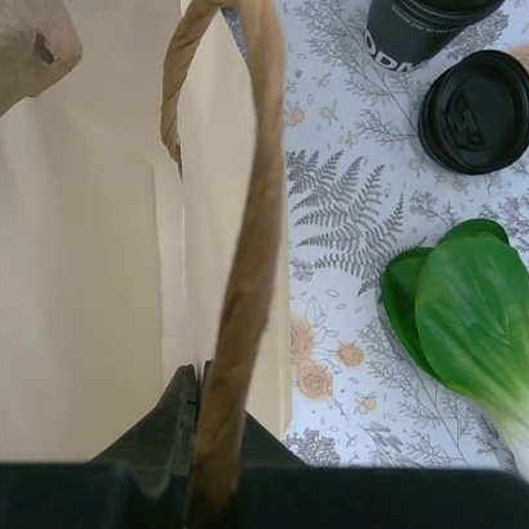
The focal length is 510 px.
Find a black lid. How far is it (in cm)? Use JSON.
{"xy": [480, 108], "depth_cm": 40.7}
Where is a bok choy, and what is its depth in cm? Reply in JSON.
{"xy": [457, 297], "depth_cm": 36.6}
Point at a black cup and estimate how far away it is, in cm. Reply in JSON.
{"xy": [406, 31], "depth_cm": 35.7}
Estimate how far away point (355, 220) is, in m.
0.434
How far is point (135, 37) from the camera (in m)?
0.236
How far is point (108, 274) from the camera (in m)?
0.317
